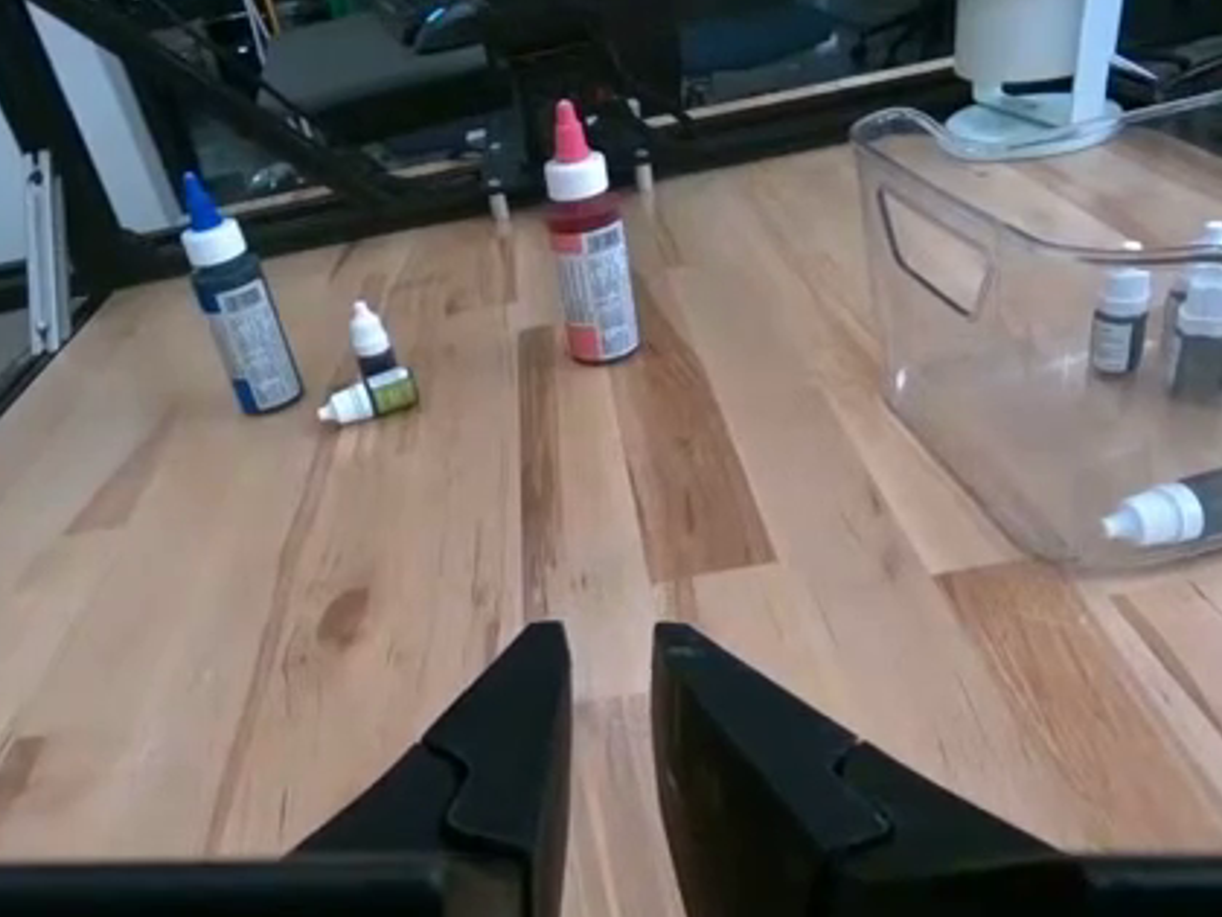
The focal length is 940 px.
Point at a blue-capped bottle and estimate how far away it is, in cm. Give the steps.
Location: (231, 286)
Edge pixels: (189, 173), (275, 408)
Apparent span = sqrt((275 - 189)**2 + (408 - 173)**2) = 250 px
Physical span ~ 12.0 cm
Distance = focal length * physical span / apparent span = 940 * 12.0 / 250 = 45.1 cm
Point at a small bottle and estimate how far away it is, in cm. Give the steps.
Location: (586, 216)
Edge pixels: (565, 100), (607, 359)
Apparent span = sqrt((607 - 565)**2 + (359 - 100)**2) = 262 px
Physical span ~ 11.9 cm
Distance = focal length * physical span / apparent span = 940 * 11.9 / 262 = 42.7 cm
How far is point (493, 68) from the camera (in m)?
0.663
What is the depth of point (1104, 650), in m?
0.262
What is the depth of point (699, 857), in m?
0.084
